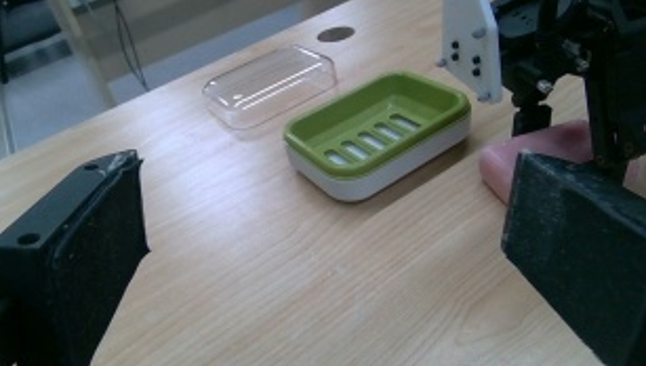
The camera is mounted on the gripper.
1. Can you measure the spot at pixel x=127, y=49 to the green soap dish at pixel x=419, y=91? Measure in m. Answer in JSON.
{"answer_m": 1.381}
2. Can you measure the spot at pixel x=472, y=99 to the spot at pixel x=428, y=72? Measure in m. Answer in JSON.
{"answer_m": 0.069}
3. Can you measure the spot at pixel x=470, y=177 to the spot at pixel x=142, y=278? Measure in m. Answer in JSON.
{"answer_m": 0.244}
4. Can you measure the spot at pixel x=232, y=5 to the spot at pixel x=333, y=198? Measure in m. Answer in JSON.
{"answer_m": 1.447}
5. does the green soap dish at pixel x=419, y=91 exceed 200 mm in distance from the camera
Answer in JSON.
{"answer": true}
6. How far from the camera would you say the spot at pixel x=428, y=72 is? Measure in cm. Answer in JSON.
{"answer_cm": 46.5}
